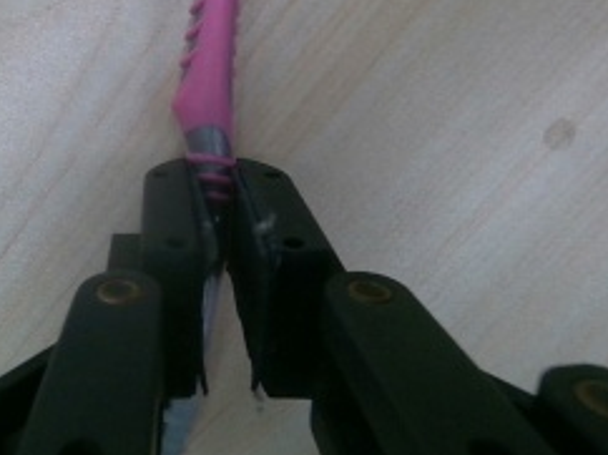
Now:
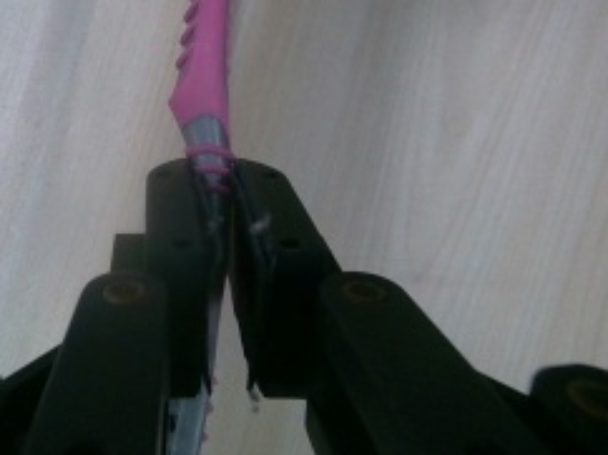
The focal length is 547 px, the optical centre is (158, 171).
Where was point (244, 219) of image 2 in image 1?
on the gripper
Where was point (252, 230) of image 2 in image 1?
on the gripper
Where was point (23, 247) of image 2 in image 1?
[425, 43]
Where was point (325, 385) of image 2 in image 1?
on the gripper
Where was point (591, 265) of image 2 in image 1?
out of view
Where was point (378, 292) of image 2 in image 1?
on the gripper
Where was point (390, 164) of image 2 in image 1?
out of view
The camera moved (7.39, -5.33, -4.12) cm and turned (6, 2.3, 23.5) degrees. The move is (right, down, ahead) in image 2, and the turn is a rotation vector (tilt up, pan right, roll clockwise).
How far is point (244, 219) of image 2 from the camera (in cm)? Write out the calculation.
Same point in image 1: it moves with the camera, so can't triangulate
Estimated depth ≈ 8.7 cm
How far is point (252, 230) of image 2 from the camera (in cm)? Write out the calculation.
Same point in image 1: it moves with the camera, so can't triangulate
Estimated depth ≈ 8.4 cm
